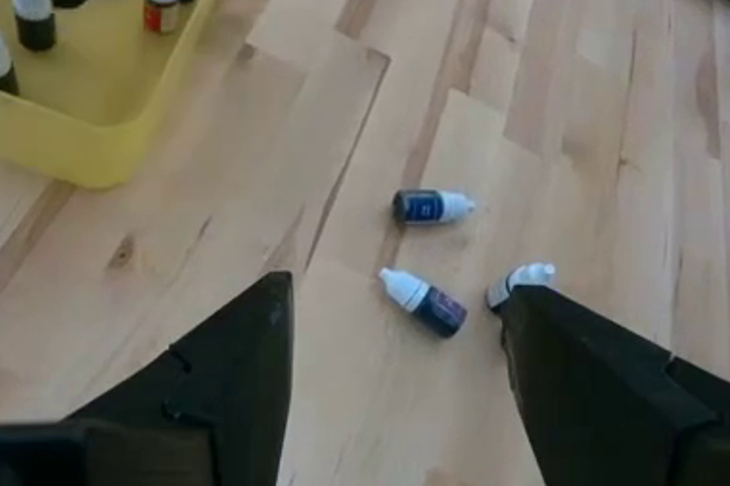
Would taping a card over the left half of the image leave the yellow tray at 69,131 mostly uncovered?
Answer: no
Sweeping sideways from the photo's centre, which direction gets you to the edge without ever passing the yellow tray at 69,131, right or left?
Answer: right
